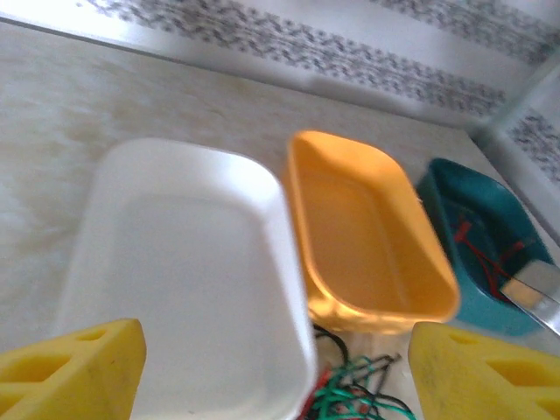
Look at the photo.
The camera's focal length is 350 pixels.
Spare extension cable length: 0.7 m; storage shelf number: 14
Question: The white tray at <176, 246> is how far from the camera? [inches] Roughly is fine. Just the number.
Answer: 13

Question: Along the viewing direction, how far away is the orange tray at <359, 237>? [inches] Roughly is fine. Just the number.
Answer: 17

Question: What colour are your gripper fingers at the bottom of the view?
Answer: Yellow

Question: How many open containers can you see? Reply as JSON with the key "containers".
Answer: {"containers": 3}

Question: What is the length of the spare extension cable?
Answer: 0.7 m

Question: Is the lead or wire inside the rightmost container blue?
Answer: No, the wire inside the rightmost container is red.

